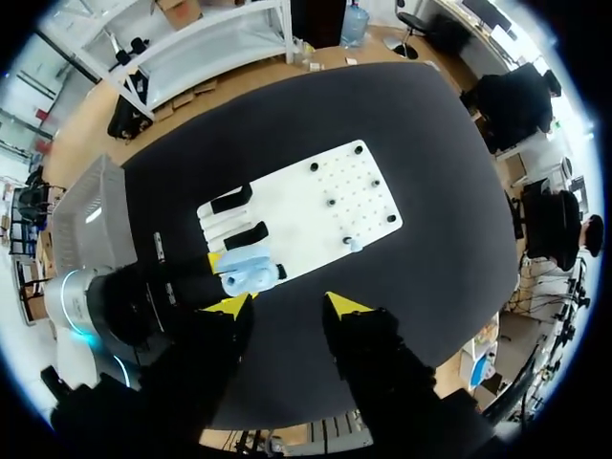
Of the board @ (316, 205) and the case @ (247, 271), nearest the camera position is the case.
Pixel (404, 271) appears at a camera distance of 11.4 inches.
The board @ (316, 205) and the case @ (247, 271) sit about 6.4 inches from each other.
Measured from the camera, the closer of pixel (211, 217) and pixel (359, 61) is pixel (211, 217).
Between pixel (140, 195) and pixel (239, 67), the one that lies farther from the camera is pixel (239, 67).
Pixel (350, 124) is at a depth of 12.4 inches.
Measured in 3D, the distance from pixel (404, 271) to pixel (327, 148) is 9.3 inches.
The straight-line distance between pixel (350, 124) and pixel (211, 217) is 11.1 inches.
